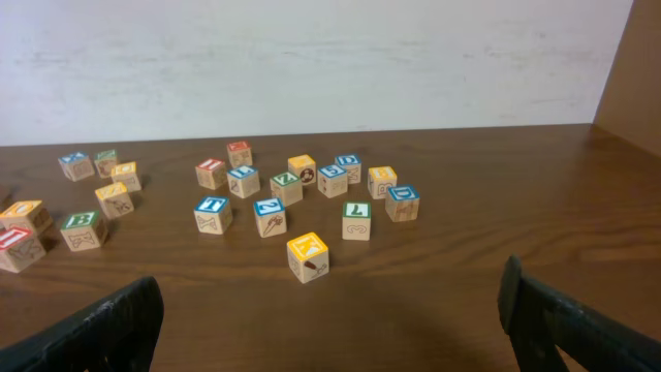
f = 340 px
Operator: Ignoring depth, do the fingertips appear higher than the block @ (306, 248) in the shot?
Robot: no
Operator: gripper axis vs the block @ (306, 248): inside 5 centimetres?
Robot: no
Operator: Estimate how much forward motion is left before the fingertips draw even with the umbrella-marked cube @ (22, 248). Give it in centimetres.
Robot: 19.9 centimetres
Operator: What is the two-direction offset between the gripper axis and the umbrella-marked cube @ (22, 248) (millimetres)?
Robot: left 304 millimetres, down 123 millimetres
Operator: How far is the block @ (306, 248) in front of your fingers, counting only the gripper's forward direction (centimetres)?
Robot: 18.4 centimetres
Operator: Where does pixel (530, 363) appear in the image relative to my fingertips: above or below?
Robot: below
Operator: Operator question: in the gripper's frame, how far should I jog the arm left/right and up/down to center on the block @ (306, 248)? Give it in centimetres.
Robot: left 2.1 centimetres, down 11.0 centimetres
